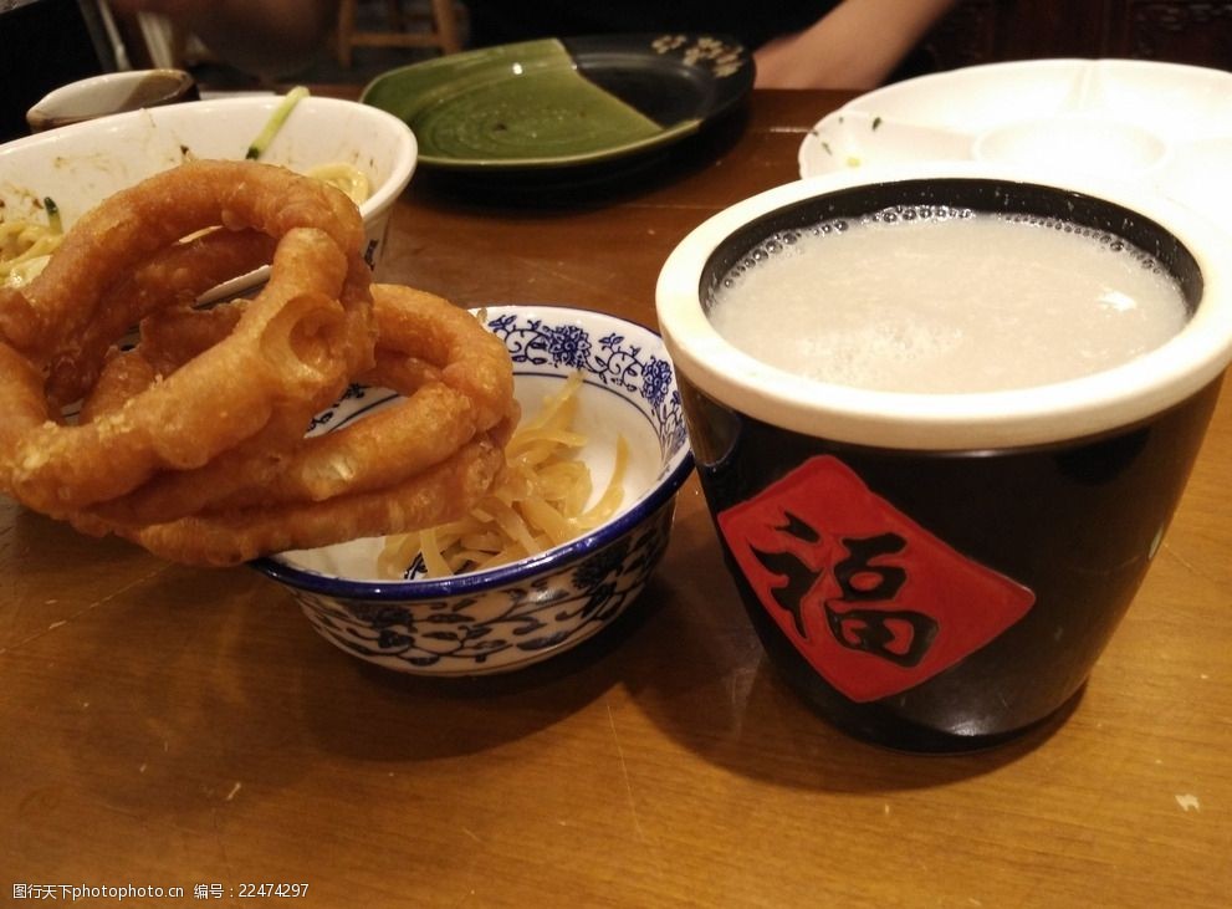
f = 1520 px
(1) Depth comparison between the milky white soy drink and the green ceramic plate at <562, 98>: which is farther?
Solution: The green ceramic plate.
(2) How much jaw opening does the blue and white porcelain bowl at <545, 578> require? (in m)
Solution: 0.090 m.
(3) So how far away from us is the blue and white porcelain bowl at <545, 578> in this picture? (in m)
Solution: 0.311 m.
(4) What length does the milky white soy drink have? (in m)
Solution: 0.091 m.
